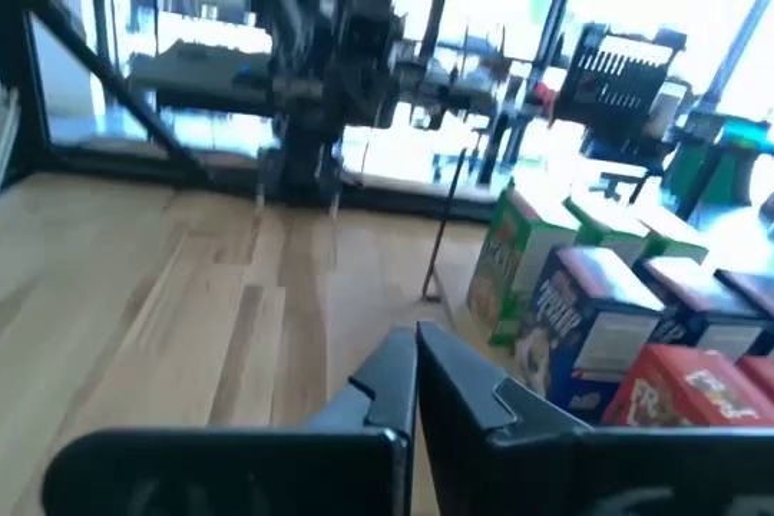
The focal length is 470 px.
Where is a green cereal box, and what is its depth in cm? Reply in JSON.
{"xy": [532, 224], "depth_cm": 35.1}
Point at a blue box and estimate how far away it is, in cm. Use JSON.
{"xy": [711, 321], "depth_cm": 26.9}
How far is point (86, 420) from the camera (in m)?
0.324
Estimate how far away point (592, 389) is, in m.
0.289
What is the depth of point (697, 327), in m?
0.275
